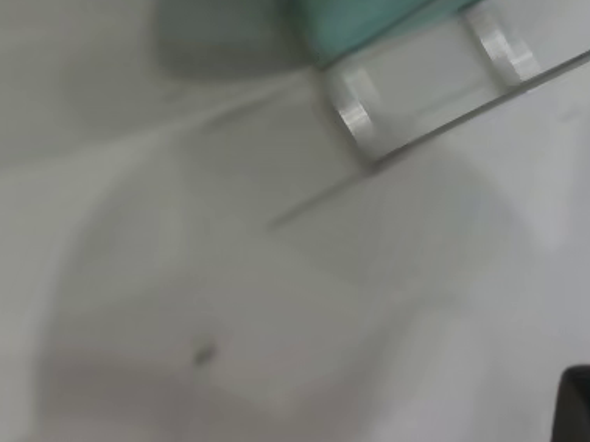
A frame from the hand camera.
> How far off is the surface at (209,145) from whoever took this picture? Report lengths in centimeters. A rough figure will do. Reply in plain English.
The camera is separated from the surface at (209,145) by 29 cm.
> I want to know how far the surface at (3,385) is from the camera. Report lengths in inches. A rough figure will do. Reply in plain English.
The camera sees the surface at (3,385) at a depth of 9 in.
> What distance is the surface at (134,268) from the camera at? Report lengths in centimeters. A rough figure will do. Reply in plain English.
The camera sees the surface at (134,268) at a depth of 26 cm.
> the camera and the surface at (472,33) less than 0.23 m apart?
no
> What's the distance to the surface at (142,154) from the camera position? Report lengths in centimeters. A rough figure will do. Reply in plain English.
The depth of the surface at (142,154) is 28 cm.
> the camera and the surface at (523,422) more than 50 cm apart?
no
